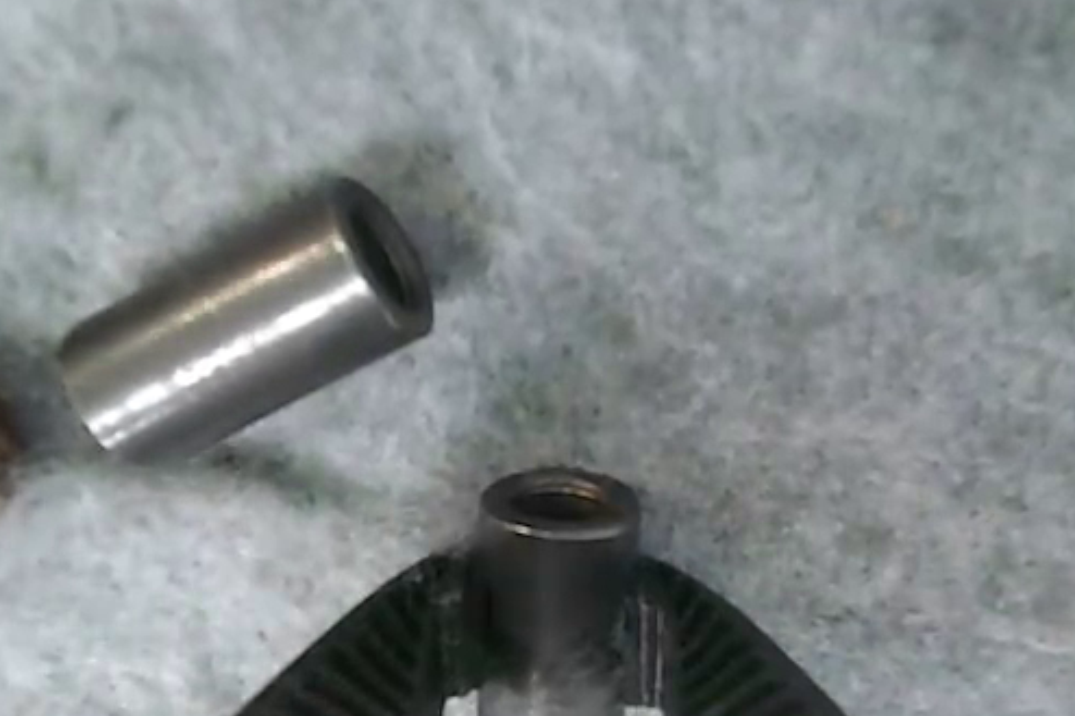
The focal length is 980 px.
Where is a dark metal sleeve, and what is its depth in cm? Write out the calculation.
Pixel: (310, 292)
Edge pixels: (80, 413), (408, 242)
Apparent span = √((408 - 80)² + (413 - 242)²) = 370 px
Physical span ≈ 3.7 cm
Distance = focal length · physical span / apparent span = 980 · 3.7 / 370 = 9.8 cm
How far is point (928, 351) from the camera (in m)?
0.11
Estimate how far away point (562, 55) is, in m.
0.10
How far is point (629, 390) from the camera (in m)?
0.11
